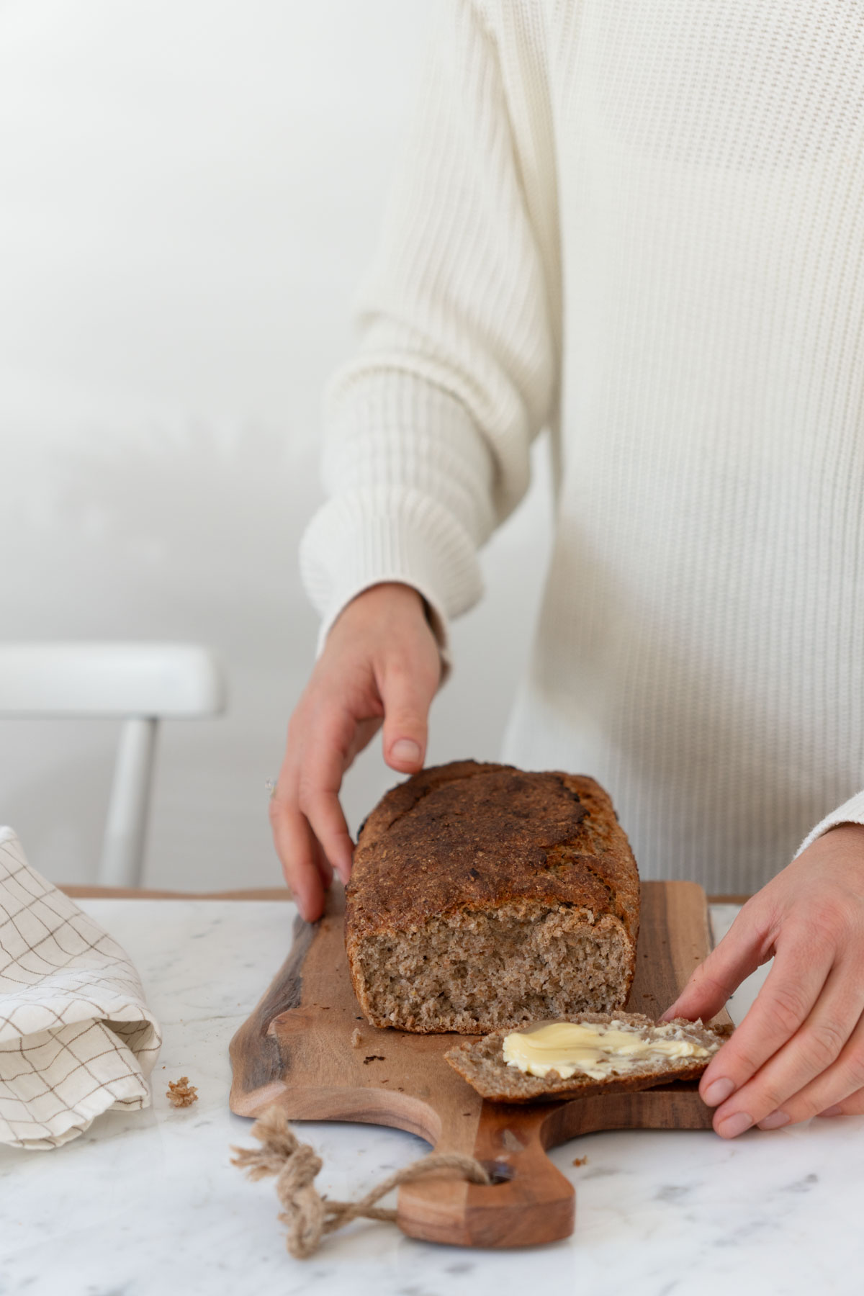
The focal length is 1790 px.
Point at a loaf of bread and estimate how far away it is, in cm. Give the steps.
Pixel: (491, 901)
Opposite edges: (346, 934), (633, 867)
Size in pixels = √((633 - 346)² + (934 - 867)²) = 295 px
True size ≈ 12.2 cm
Depth = focal length × true size / size in pixels = 1790 × 12.2 / 295 = 74.0 cm
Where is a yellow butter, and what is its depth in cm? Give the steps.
Pixel: (592, 1047)
Opposite edges: (504, 1050), (714, 1050)
Size in pixels = 714 - 504 = 210 px
True size ≈ 7.8 cm
Depth = focal length × true size / size in pixels = 1790 × 7.8 / 210 = 66.5 cm
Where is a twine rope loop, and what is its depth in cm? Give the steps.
Pixel: (304, 1192)
Opposite edges: (232, 1164), (489, 1182)
Size in pixels = √((489 - 232)² + (1182 - 1164)²) = 258 px
True size ≈ 8.6 cm
Depth = focal length × true size / size in pixels = 1790 × 8.6 / 258 = 59.7 cm
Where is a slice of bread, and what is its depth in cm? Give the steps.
Pixel: (582, 1085)
Opposite edges: (460, 1075), (727, 1038)
Size in pixels = √((727 - 460)² + (1075 - 1038)²) = 270 px
True size ≈ 9.8 cm
Depth = focal length × true size / size in pixels = 1790 × 9.8 / 270 = 65.0 cm
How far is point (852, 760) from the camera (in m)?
0.99
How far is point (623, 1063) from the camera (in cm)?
65.8
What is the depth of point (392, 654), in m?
0.87
